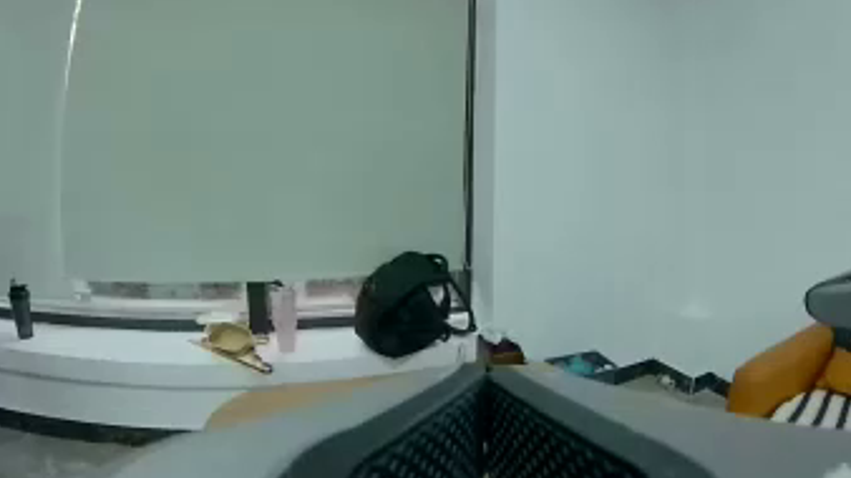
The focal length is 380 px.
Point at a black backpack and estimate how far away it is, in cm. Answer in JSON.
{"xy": [404, 318], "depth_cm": 131.2}
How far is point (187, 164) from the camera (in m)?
1.255
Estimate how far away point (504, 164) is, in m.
1.491
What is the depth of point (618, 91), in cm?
168.9
